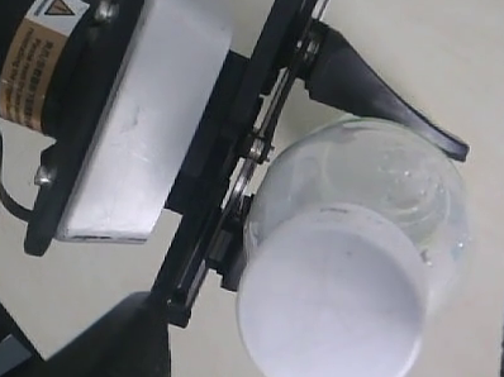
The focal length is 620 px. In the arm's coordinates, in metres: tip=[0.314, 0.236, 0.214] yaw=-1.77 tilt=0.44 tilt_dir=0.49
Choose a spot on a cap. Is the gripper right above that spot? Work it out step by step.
Cap: at (329, 320)
Spot straight below the gripper: (348, 328)
Error right in the picture ≈ -0.004 m
Error up in the picture ≈ 0.001 m
Picture right, in the arm's axes = (cos(yaw), sin(yaw)) = (cos(-1.77), sin(-1.77)) = (-0.198, -0.980)
Picture up, in the arm's axes = (-sin(yaw), cos(yaw)) = (0.980, -0.198)
Move = error right × picture right + error up × picture up = -0.004 × (-0.198, -0.980) + 0.001 × (0.980, -0.198) = (0.002, 0.004) m
New position = tip + move = (0.314, 0.236) + (0.002, 0.004) = (0.316, 0.240) m
Length of the move = √(0.002² + 0.004²) = 0.004 m
Lined up (within 0.02 m)? 0.004 < 0.02, so yes
